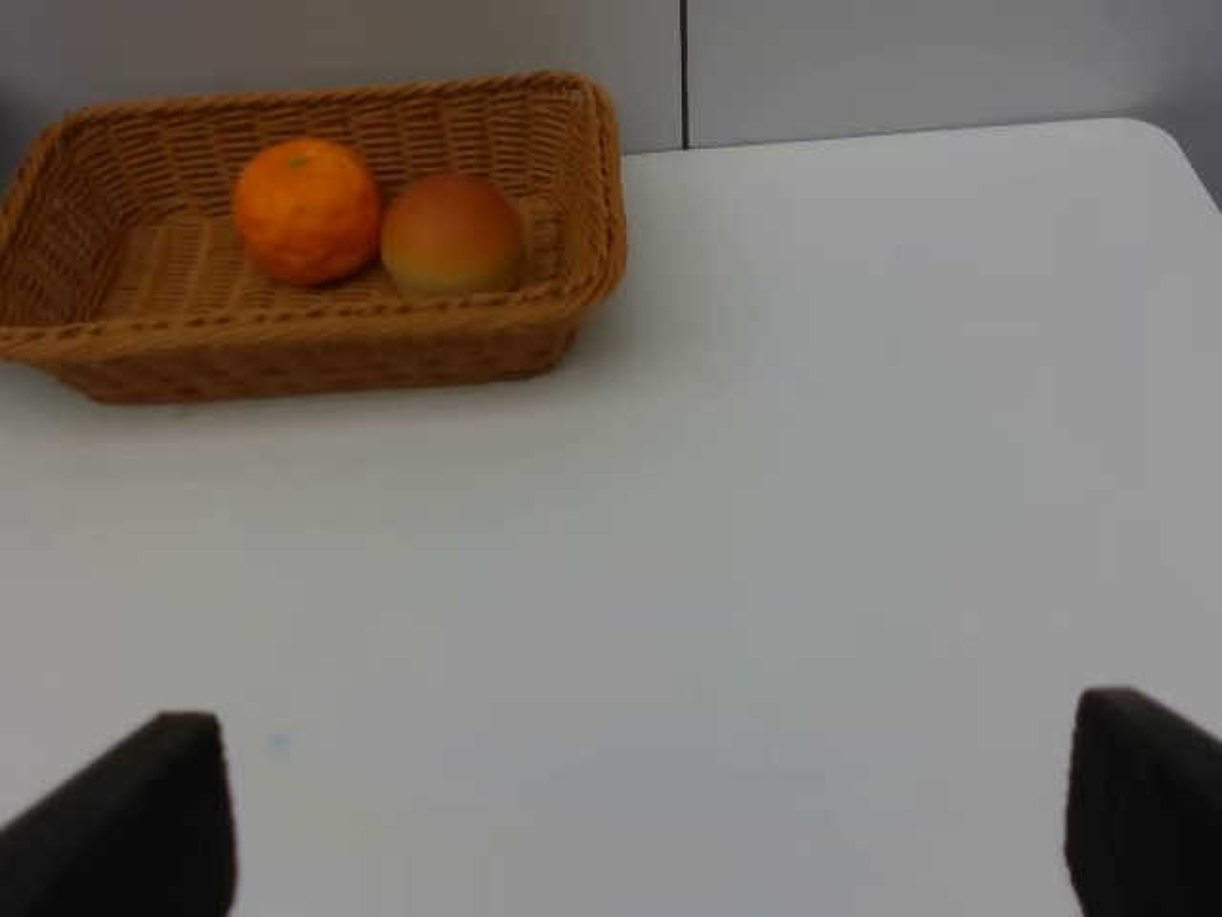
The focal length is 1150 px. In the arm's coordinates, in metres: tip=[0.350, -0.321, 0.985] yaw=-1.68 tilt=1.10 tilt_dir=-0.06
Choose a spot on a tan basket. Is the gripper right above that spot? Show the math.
Tan basket: at (115, 352)
Where the gripper would land: below the picture
Offset right in the picture: about -0.229 m
Offset up in the picture: about 0.298 m
Picture right, in the arm's axes = (cos(yaw), sin(yaw)) = (cos(-1.68), sin(-1.68)) = (-0.109, -0.994)
Picture up, in the arm's axes = (-sin(yaw), cos(yaw)) = (0.994, -0.109)
Move = offset right * picture right + offset up * picture up = -0.229 * (-0.109, -0.994) + 0.298 * (0.994, -0.109) = (0.321, 0.195) m
Target = tip + move = (0.350, -0.321) + (0.321, 0.195) = (0.671, -0.126) m
Distance to move = sqrt(0.321^2 + 0.195^2) = 0.376 m
Lined up (within 0.02 m)? 0.376 >= 0.02, so no
